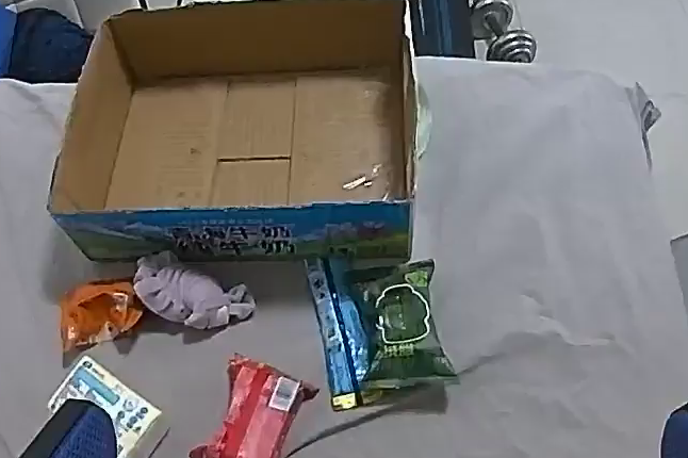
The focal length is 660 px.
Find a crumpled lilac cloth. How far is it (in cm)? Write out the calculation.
Location: (187, 294)
Edge pixels: (134, 275), (247, 320)
Size in pixels = sqrt((247 - 134)^2 + (320 - 275)^2) = 122 px
Real size: about 11.4 cm
Distance = focal length * real size / size in pixels = 660 * 11.4 / 122 = 61.7 cm
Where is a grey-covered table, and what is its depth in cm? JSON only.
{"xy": [500, 453], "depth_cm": 53.0}
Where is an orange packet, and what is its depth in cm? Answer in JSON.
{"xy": [96, 311], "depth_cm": 57.8}
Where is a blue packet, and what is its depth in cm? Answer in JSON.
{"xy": [334, 331], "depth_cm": 58.8}
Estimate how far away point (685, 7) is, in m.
1.921
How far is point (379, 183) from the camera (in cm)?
66.8
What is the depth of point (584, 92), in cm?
74.0
